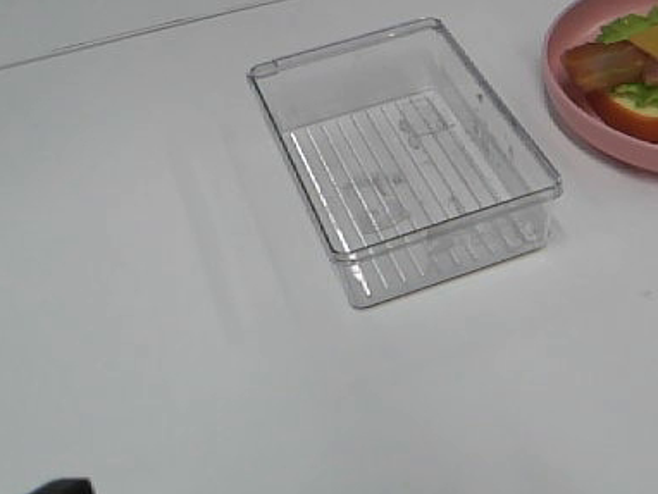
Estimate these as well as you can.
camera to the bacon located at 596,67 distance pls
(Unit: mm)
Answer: 551mm.
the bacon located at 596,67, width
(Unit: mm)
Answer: 50mm.
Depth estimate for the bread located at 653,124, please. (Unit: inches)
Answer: 21.1in.
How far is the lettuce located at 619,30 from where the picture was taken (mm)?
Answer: 586mm.
